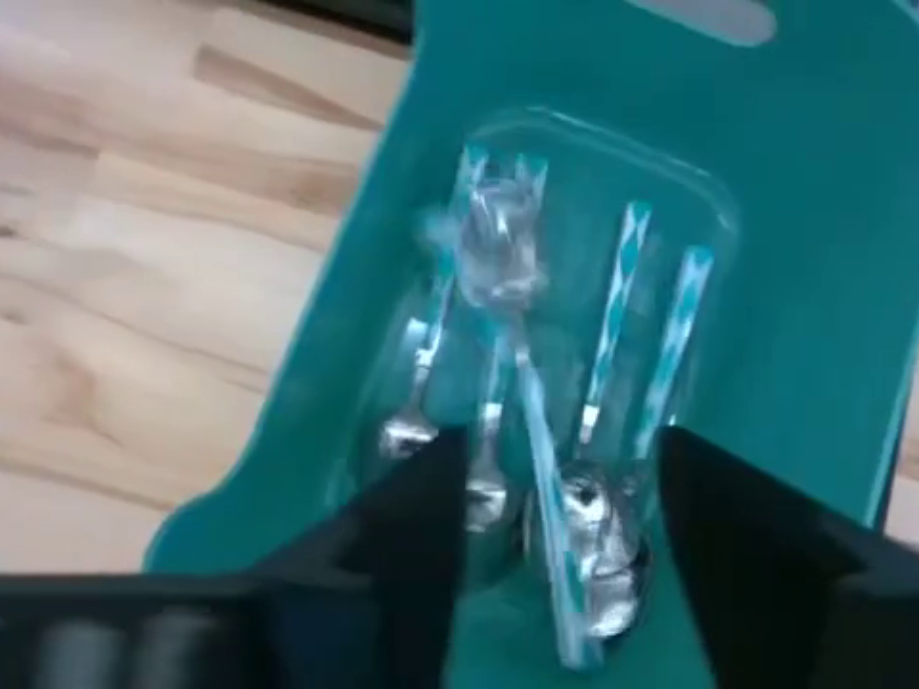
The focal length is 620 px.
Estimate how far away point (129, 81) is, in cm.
29.7
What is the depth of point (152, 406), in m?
0.278
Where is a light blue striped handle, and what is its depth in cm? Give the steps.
Location: (697, 261)
Edges: (637, 457), (702, 247)
Size in the image = √((702 - 637)² + (457 - 247)²) = 220 px
Actual size ≈ 10.8 cm
Distance from the camera = focal length × actual size / size in the image = 620 × 10.8 / 220 = 30.4 cm
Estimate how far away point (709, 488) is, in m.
0.083
